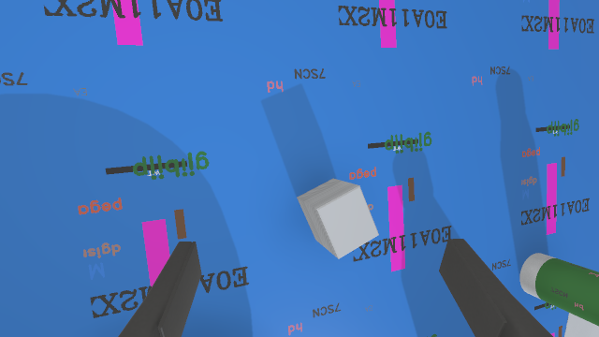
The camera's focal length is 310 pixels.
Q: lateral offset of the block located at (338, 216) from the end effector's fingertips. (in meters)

0.019 meters to the right

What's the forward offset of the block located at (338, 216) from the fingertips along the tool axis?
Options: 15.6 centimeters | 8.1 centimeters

8.1 centimeters

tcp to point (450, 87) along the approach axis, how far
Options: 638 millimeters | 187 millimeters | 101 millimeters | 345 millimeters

187 millimeters

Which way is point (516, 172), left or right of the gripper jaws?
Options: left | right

right

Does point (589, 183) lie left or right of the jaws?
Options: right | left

right

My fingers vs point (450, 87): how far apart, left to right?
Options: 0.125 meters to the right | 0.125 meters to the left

0.125 meters to the right

